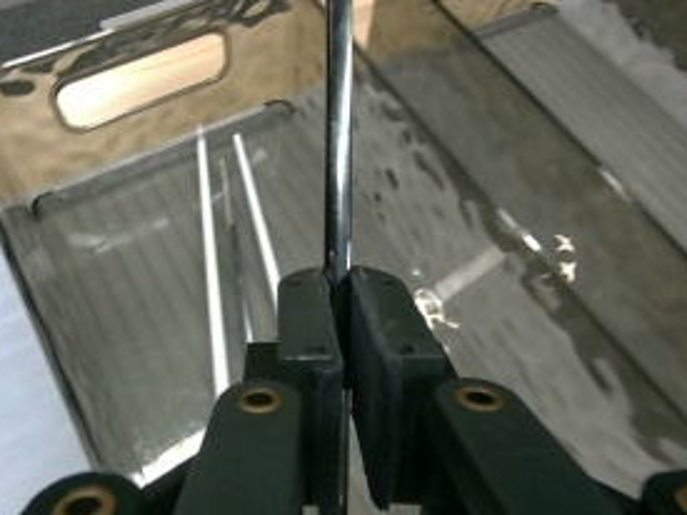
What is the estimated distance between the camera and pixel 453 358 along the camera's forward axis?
0.795 feet

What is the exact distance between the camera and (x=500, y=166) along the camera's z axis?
0.255 m

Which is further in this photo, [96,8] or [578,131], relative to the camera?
[96,8]

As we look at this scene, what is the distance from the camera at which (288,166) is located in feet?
0.934

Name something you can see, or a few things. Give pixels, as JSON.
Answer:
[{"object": "thin metal rod", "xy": [338, 126]}]

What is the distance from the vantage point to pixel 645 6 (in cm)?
32.8

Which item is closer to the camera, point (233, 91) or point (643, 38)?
point (233, 91)

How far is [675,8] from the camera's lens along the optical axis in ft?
1.034

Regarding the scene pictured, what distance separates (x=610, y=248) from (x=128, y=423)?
0.203 m

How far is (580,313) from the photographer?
184mm

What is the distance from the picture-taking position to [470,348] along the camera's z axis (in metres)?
0.245

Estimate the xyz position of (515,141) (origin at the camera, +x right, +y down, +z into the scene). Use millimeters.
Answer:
(73, -49, 241)

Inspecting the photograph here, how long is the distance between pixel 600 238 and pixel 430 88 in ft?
0.362

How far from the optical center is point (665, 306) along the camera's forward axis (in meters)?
0.208

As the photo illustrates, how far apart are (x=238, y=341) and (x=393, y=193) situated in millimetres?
96

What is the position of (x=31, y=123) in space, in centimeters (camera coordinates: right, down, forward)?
(-14.0, -6.0, 23.1)

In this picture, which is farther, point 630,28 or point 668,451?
point 630,28

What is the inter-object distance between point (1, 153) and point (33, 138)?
0.051 ft
